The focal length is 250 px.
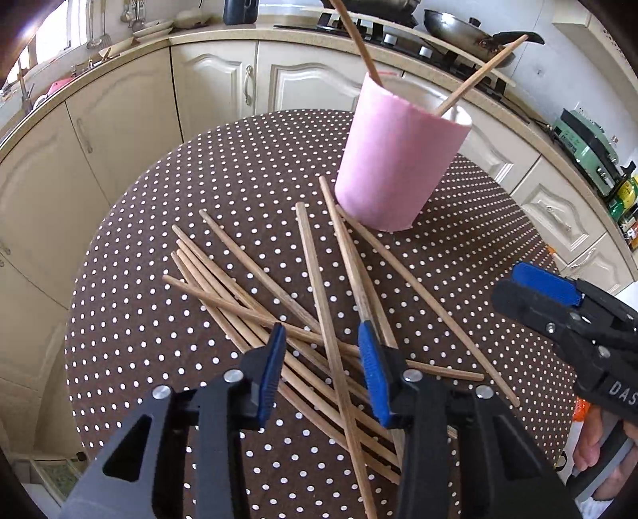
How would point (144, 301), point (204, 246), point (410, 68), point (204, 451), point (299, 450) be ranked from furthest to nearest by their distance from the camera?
point (410, 68), point (204, 246), point (144, 301), point (299, 450), point (204, 451)

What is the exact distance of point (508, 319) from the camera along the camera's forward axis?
0.17 meters

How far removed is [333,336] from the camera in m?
0.13

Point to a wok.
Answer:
[458,31]

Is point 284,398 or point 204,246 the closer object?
point 284,398

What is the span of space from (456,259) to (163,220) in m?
0.24

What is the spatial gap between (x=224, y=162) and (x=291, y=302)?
0.15 metres

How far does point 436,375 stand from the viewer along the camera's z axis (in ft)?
0.45

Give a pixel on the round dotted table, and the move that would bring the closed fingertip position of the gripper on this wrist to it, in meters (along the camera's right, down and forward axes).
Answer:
[159,319], offset (-0.099, -0.003, -0.006)

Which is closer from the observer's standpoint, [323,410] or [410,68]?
[323,410]

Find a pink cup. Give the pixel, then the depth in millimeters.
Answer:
(392, 159), 147 millimeters

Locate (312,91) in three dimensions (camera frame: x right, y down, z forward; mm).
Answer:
(-23, -481, 546)

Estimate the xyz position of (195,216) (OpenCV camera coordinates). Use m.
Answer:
(-0.095, -0.039, 0.167)

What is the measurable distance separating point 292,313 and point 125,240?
0.14 meters

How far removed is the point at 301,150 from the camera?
22.9 centimetres

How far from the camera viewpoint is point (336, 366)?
12.3cm

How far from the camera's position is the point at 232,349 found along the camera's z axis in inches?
4.95

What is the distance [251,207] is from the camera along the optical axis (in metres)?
0.18

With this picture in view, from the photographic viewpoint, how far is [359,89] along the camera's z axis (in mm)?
499

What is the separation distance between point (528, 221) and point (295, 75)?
644 mm
